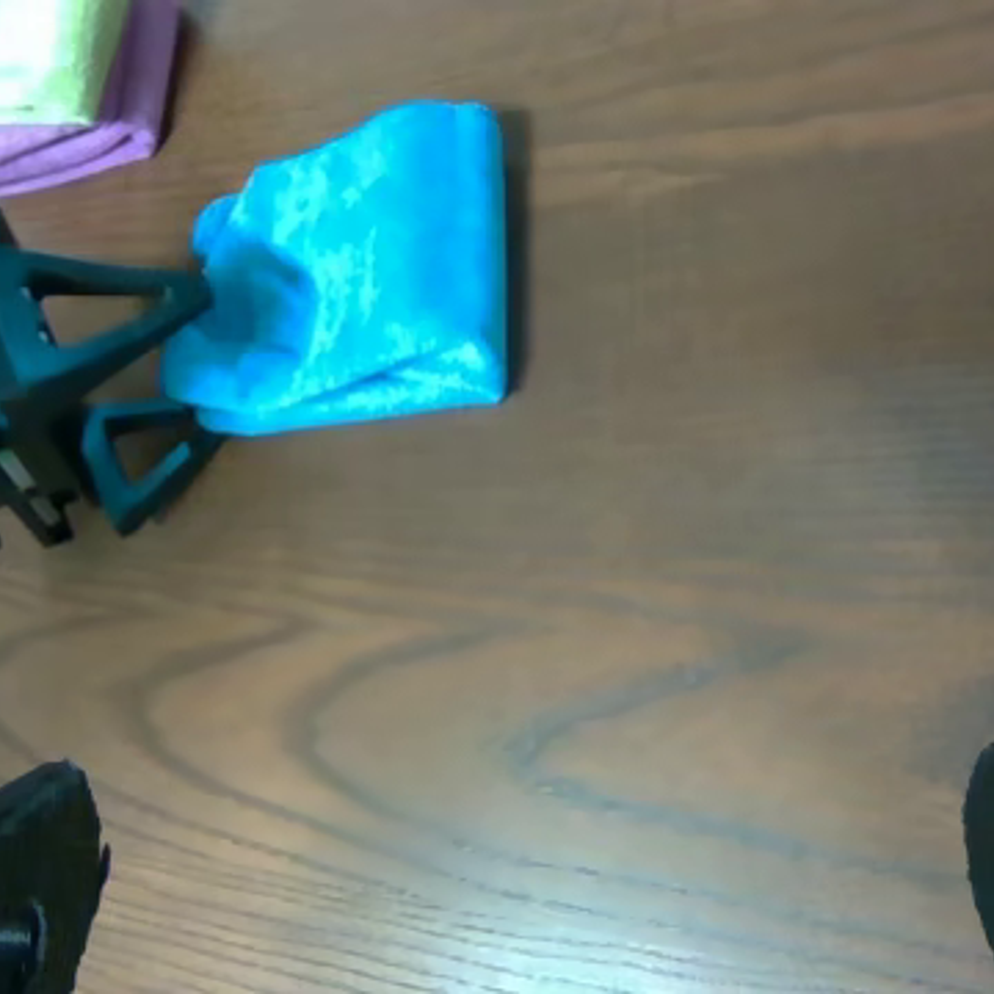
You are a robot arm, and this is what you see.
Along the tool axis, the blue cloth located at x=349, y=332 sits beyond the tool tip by 10.9 in.
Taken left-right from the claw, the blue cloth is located 2.6 in left.
